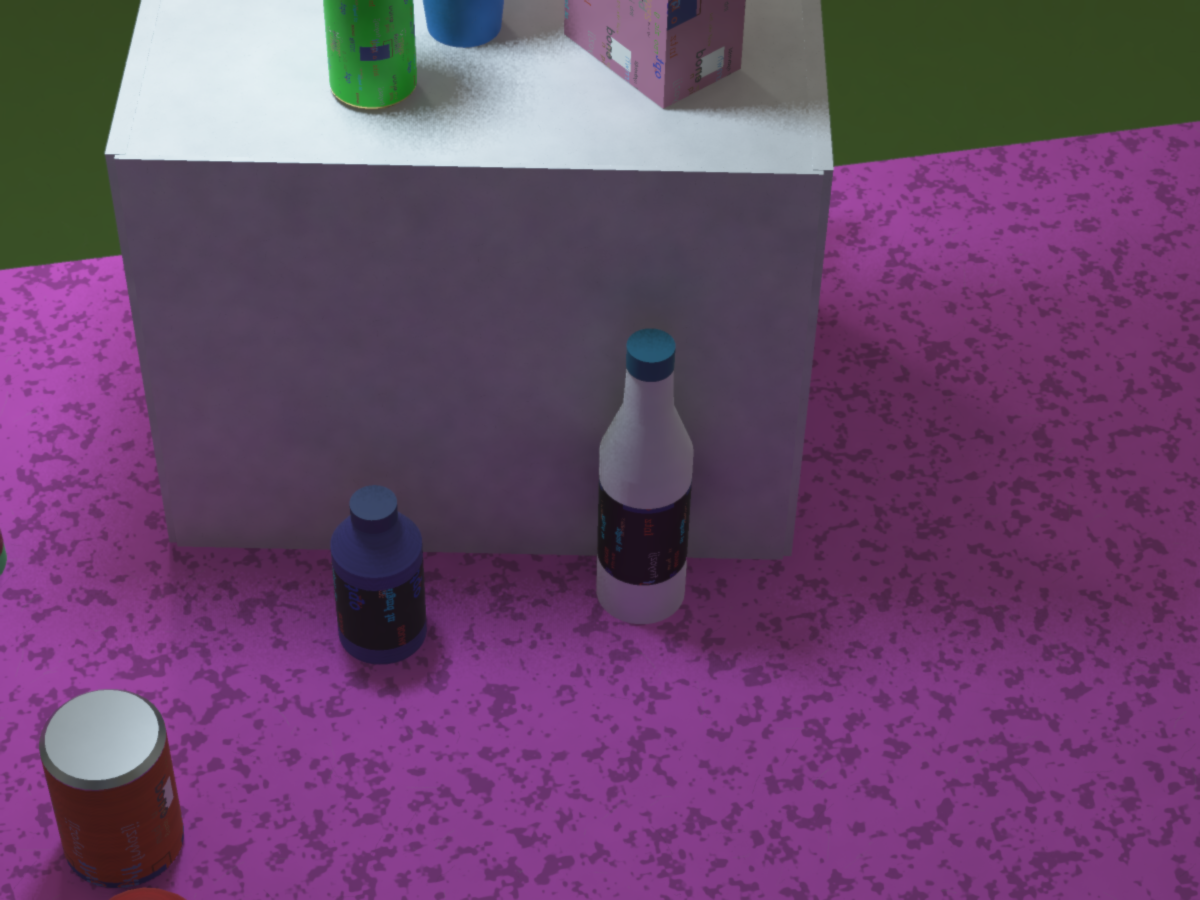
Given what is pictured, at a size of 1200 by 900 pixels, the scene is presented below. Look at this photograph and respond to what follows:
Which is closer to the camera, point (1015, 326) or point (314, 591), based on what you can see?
point (314, 591)

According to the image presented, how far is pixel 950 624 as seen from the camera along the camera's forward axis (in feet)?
5.467

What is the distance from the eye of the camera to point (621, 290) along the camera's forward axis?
1.524 meters

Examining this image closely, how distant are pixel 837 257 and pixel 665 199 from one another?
1.546 ft

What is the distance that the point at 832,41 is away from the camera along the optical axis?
346.2cm

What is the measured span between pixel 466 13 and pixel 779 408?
1.056 feet

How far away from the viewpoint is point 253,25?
154.5cm

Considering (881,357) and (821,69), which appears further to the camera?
(881,357)

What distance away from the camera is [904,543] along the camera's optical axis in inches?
67.56

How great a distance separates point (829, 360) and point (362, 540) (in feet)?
1.440

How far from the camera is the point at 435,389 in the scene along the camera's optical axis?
1589mm

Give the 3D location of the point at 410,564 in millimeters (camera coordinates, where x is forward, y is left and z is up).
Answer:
(1579, 121, -73)

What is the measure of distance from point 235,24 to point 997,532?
2.049 feet

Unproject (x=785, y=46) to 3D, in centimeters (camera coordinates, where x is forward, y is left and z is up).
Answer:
(153.9, -11.5, 25.1)

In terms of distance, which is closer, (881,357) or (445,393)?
(445,393)

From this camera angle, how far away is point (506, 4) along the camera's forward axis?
1.564 meters

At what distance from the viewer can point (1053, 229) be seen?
194.6 centimetres
